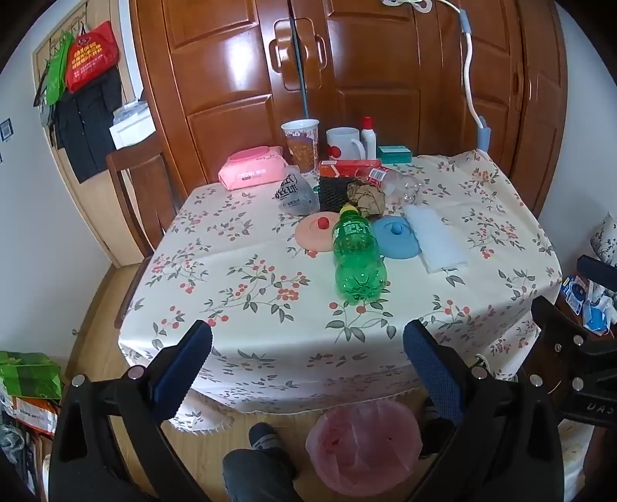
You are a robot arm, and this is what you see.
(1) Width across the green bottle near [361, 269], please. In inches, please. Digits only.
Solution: 2.1
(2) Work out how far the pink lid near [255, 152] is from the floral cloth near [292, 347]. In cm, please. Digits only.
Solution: 45.9
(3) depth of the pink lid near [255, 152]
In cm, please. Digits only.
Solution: 52.9
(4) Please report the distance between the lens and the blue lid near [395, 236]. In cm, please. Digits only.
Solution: 34.9
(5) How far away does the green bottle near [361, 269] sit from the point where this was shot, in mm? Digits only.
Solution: 256
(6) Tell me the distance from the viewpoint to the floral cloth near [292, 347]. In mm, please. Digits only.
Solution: 263
